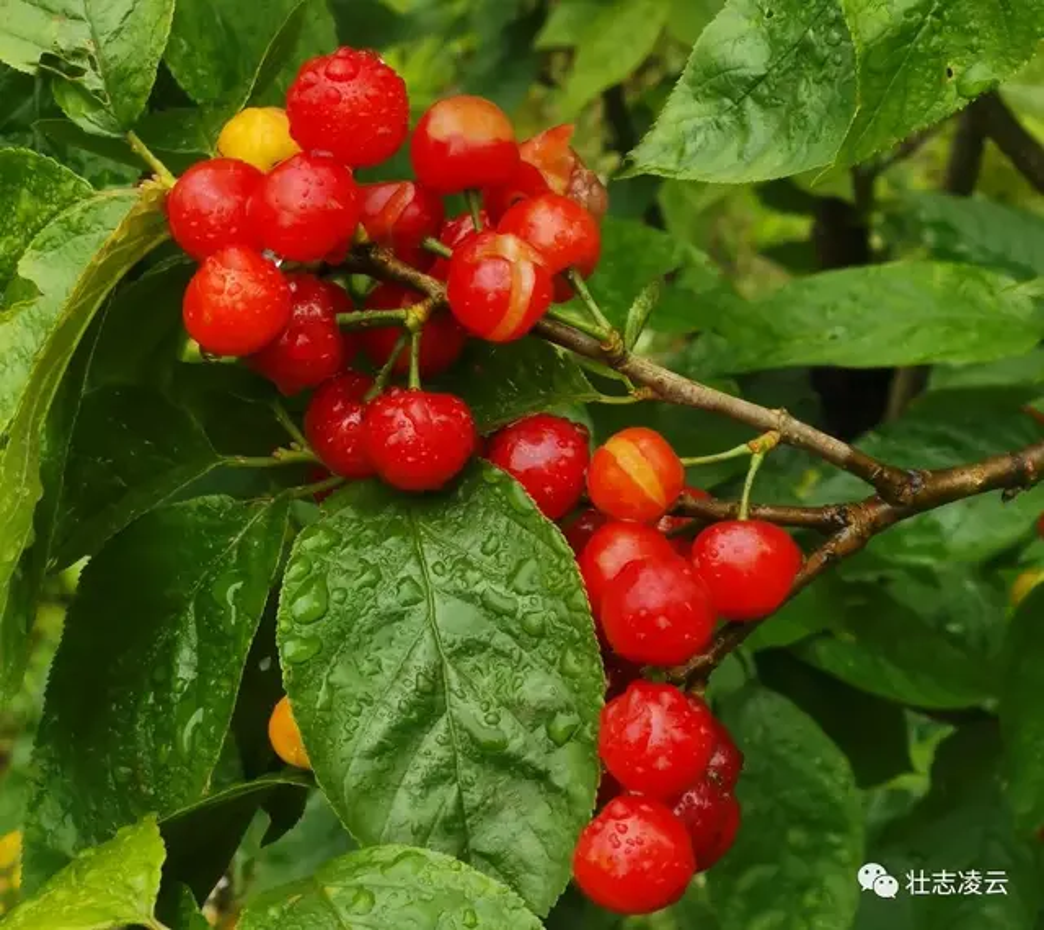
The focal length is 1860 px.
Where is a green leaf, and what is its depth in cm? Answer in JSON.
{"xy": [446, 674], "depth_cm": 22.9}
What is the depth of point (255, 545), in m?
0.257
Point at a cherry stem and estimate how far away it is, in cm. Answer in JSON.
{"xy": [372, 318], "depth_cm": 23.8}
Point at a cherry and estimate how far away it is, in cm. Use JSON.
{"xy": [633, 857], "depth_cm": 23.0}
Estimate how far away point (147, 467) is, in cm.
26.5
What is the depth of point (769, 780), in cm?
31.6
